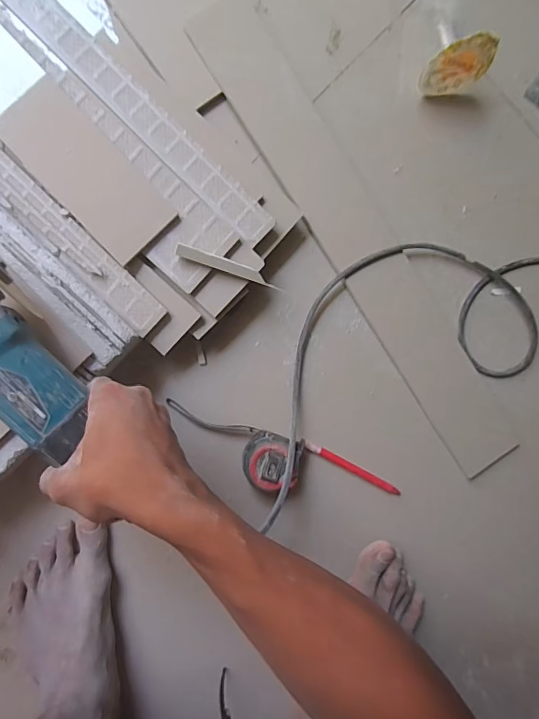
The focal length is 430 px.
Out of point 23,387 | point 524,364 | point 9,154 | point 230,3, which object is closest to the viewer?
point 23,387

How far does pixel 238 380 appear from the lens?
481mm

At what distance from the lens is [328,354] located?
0.502 meters

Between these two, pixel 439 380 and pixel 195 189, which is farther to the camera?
pixel 439 380

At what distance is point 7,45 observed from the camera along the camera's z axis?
0.377 metres

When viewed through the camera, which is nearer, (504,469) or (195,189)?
(195,189)

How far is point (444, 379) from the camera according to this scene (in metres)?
0.514

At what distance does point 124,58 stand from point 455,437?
0.549 meters

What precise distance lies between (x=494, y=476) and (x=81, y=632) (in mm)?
493

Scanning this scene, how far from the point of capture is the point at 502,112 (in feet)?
1.724

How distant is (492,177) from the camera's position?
522 millimetres

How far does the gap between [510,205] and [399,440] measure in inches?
11.94

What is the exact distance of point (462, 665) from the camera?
1.767 ft

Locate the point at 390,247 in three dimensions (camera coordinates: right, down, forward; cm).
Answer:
(13.6, -12.9, 50.9)

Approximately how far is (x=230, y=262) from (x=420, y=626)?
1.560ft

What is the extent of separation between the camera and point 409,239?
20.06 inches

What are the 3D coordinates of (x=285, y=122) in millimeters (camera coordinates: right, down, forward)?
(15, -269, 490)

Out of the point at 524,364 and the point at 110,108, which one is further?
the point at 524,364

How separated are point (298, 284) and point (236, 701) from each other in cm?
49.5

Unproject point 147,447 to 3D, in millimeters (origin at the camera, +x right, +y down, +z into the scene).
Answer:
(-88, 62, 295)

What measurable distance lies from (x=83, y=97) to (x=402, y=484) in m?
0.541

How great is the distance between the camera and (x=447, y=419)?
52.4cm

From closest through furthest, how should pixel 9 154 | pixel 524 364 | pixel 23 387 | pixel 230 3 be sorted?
1. pixel 23 387
2. pixel 9 154
3. pixel 230 3
4. pixel 524 364
